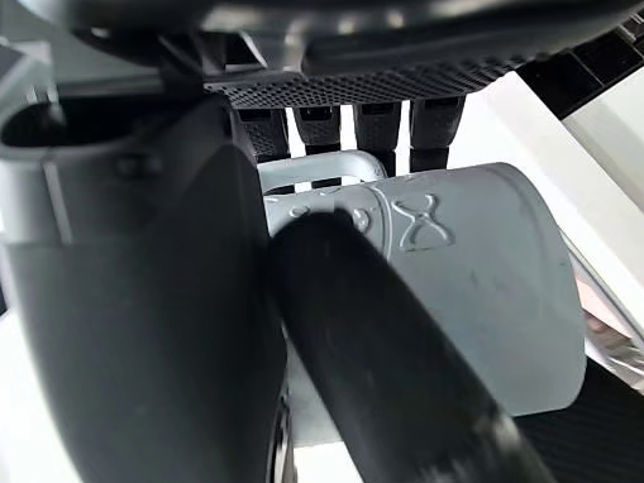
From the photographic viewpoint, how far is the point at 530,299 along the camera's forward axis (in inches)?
3.58

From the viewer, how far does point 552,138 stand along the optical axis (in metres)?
0.348

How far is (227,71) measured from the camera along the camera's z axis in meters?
0.072

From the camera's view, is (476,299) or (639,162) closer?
(476,299)

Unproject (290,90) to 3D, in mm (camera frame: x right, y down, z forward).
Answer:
(-8, -37, 92)

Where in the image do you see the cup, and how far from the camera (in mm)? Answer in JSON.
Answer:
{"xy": [486, 280], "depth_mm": 91}

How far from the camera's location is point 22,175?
0.146 feet

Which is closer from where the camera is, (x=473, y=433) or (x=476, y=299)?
(x=473, y=433)

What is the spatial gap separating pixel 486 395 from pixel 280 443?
0.040 metres

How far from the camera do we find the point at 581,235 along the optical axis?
35.9 centimetres

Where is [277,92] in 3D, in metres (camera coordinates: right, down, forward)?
(-0.011, -0.037, 0.093)

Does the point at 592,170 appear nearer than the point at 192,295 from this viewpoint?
No

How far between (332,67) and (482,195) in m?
0.055

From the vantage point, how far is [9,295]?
0.051 m

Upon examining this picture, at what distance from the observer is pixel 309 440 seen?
8.8cm

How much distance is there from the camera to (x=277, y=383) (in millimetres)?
72

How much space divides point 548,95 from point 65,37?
443 mm

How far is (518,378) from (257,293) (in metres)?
0.068
